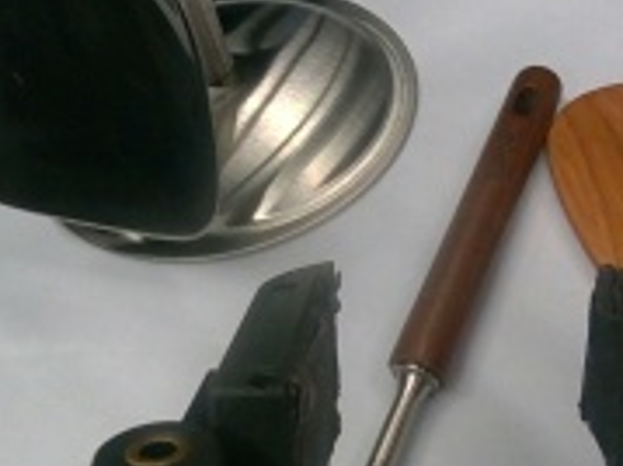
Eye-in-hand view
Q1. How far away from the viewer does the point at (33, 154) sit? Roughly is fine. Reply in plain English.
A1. In this image, the depth of the point at (33, 154) is roughly 22 cm.

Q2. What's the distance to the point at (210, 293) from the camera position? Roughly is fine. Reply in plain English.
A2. Measured from the camera, the point at (210, 293) is 25 cm away.

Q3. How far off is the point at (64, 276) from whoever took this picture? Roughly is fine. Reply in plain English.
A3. The point at (64, 276) sits 27 cm from the camera.

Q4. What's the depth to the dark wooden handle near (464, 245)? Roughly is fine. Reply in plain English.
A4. The distance between the camera and the dark wooden handle near (464, 245) comes out to 22 cm.

